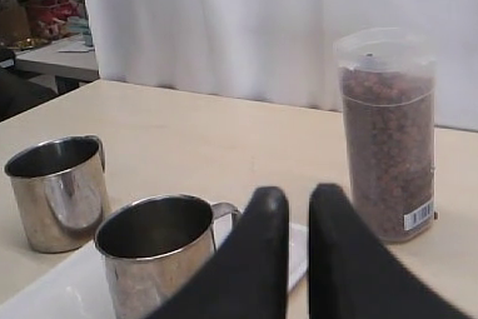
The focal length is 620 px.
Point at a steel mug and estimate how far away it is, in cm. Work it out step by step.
Position in the image: (55, 175)
Edge pixels: (48, 141), (82, 244)
Apparent span = sqrt((82 - 48)**2 + (244 - 141)**2) = 108 px
True span ~ 10.0 cm
Depth = focal length * true span / apparent span = 620 * 10.0 / 108 = 57.4 cm
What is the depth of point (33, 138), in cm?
82.1
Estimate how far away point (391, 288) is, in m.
0.078
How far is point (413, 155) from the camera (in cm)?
48.8
